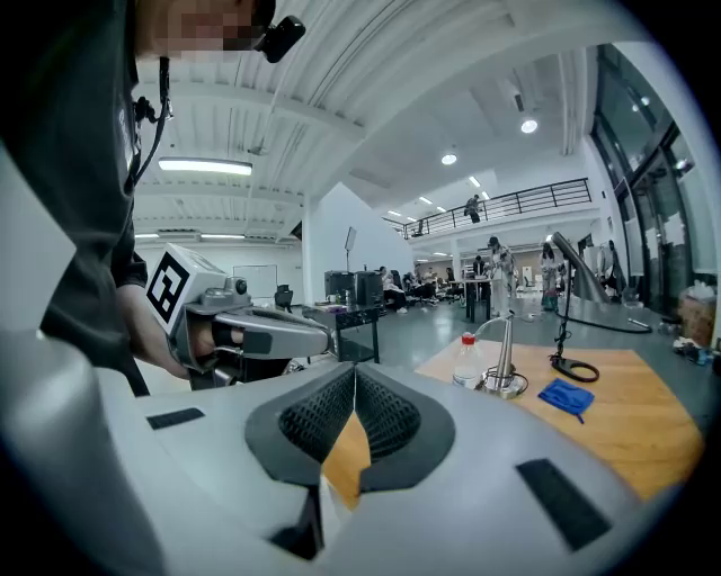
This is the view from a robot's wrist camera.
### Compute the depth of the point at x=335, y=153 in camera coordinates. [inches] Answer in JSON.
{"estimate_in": 78}

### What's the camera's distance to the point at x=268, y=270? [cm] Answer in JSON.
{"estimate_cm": 391}

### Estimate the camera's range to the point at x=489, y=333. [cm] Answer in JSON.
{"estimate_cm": 201}

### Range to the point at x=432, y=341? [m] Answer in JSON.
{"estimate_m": 2.21}

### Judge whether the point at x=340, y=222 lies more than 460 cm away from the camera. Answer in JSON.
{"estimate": false}

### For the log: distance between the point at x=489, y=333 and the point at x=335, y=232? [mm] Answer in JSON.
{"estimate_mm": 3136}

